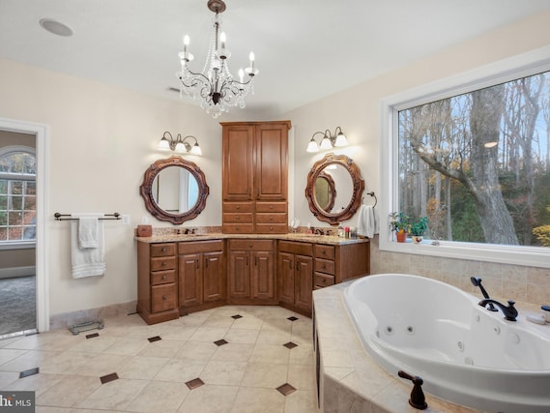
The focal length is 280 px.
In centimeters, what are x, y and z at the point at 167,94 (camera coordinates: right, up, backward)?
(-137, 143, -358)

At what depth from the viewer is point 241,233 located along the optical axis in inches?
152

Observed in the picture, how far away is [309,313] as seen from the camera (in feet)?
10.4

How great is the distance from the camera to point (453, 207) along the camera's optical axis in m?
2.71

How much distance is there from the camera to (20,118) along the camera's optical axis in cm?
280

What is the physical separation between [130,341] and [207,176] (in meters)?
2.25

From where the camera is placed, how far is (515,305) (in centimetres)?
211

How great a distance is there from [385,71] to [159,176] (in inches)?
117

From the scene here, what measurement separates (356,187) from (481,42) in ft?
5.61

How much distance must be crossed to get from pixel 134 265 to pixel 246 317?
153 centimetres

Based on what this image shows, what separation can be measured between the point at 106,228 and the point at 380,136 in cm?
329

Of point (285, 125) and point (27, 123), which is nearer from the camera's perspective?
point (27, 123)

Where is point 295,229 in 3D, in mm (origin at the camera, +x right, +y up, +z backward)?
(293, -332, -3990)

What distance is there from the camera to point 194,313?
3314 mm

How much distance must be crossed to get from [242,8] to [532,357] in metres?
2.86

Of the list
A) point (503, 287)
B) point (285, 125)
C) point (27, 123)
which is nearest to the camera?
point (503, 287)

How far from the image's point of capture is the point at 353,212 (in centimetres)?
335

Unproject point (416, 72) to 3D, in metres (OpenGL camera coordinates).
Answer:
(1.44, 1.37, -2.83)

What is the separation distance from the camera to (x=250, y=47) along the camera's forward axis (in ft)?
8.47

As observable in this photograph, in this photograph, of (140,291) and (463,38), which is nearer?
(463,38)

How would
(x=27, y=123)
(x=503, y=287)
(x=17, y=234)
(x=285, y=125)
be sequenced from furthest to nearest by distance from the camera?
(x=17, y=234), (x=285, y=125), (x=27, y=123), (x=503, y=287)

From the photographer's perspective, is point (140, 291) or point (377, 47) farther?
point (140, 291)

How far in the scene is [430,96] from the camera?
9.19 ft
